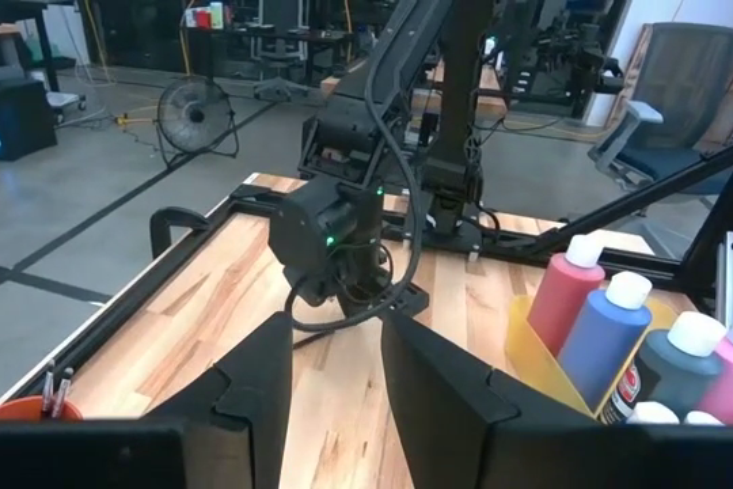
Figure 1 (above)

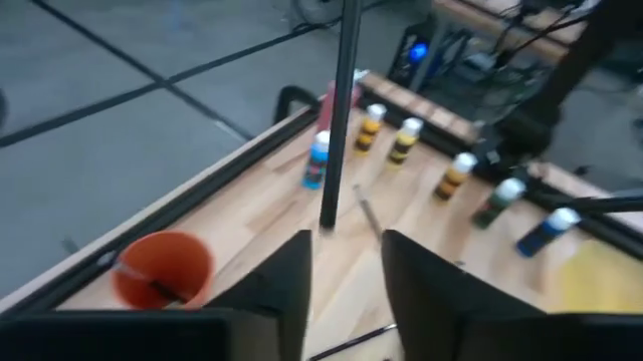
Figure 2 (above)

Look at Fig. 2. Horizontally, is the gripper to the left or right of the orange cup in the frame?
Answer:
Right
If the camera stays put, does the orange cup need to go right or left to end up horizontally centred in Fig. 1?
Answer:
Right
